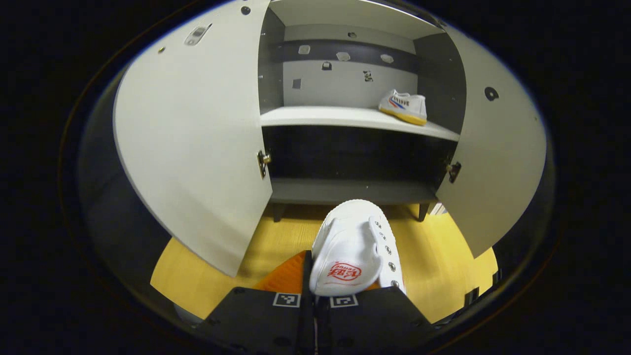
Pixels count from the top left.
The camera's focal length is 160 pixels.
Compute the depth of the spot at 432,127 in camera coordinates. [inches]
10.8 inches
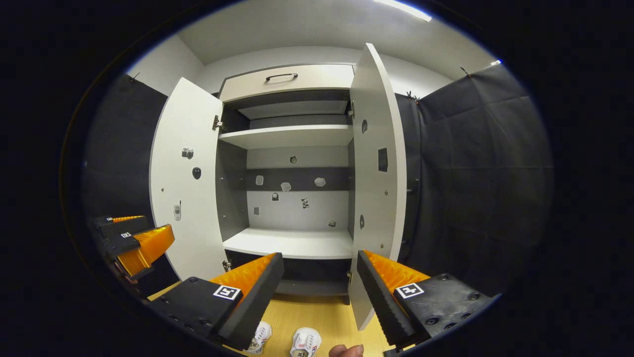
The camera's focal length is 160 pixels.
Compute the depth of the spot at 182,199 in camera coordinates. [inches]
11.9 inches
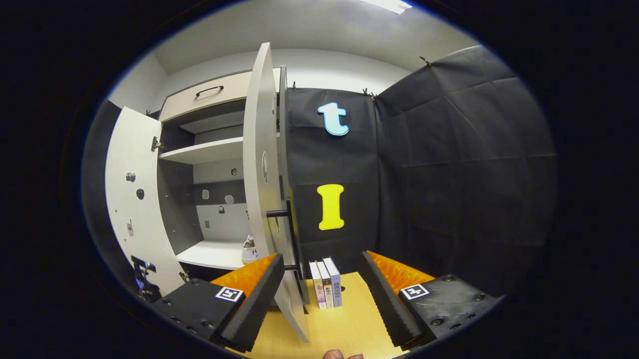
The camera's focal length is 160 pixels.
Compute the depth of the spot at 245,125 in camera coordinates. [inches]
6.5 inches
